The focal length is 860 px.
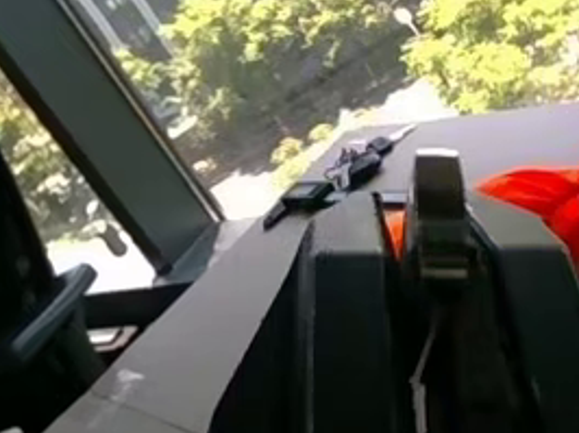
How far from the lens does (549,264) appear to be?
77mm

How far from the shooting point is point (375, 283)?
0.076m

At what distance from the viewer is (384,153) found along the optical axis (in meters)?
0.854

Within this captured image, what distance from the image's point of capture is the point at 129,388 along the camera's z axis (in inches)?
31.23

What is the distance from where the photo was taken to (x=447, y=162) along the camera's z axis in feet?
0.285

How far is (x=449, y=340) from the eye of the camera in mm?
75

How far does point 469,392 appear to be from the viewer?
70 mm
